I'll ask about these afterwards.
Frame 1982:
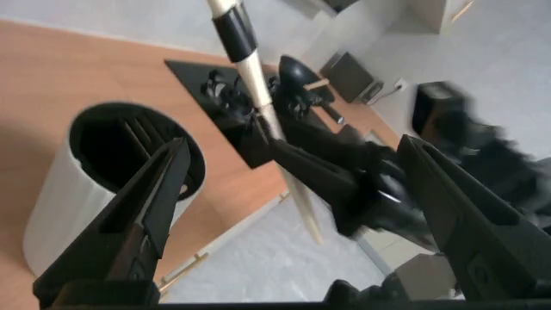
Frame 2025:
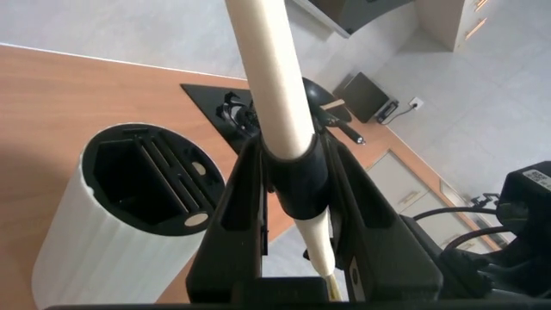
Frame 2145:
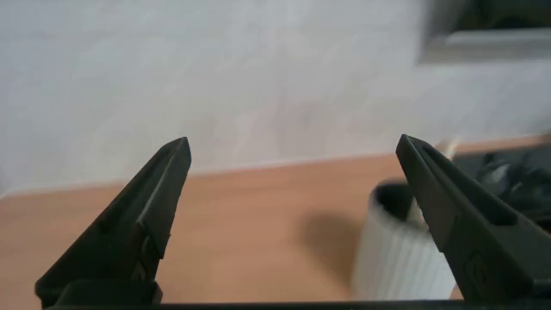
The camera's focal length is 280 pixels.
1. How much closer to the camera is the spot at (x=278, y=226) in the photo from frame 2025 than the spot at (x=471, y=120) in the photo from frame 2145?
43.1 cm.
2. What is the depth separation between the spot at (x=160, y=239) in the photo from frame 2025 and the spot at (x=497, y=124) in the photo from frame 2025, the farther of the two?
135.1 cm.
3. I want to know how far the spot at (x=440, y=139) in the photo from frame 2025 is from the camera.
171.1 cm.
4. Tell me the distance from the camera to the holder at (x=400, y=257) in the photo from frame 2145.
37.2 cm.
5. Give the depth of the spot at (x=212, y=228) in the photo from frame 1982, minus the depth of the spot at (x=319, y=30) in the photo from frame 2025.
-64.7 cm.
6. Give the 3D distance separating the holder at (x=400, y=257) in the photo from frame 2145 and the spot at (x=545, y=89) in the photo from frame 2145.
111.7 cm.
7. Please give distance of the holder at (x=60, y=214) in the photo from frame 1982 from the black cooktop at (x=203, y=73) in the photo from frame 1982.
72.1 cm.
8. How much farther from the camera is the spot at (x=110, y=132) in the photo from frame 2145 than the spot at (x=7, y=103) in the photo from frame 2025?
35.0 cm.
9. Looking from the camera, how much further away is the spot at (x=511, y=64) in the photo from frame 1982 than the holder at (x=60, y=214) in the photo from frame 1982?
121.1 cm.
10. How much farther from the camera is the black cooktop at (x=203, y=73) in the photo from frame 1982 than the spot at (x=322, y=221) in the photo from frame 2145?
25.1 cm.
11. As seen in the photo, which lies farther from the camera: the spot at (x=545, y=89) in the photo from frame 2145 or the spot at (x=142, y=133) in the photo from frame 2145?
The spot at (x=545, y=89) in the photo from frame 2145.
